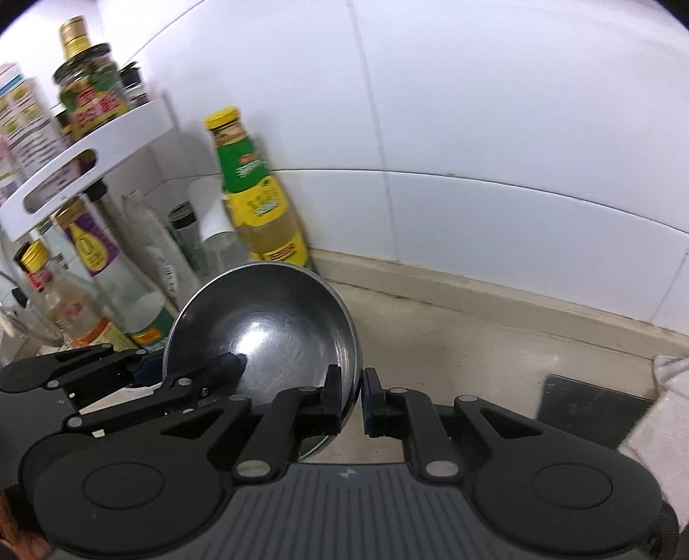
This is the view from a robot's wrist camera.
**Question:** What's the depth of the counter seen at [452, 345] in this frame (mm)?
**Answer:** 351

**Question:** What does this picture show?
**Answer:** A black gripper holds a shiny metal bowl by its rim above a light-coloured counter, with bottles and a white rack nearby.

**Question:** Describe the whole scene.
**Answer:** A black gripper in the foreground is holding a round metal bowl tilted on its side over a pale counter against a white tiled wall. On the left, bottles and jars stand on and around a white rack, including a bottle with a yellow cap and a green and yellow label. On the right, a dark flat slab and a light cloth lie on the counter.

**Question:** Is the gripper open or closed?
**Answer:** It is closed on the rim of the metal bowl.

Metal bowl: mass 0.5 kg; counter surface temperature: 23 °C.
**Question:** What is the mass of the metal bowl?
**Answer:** 0.5 kg

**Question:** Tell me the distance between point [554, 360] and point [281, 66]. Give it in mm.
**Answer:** 434

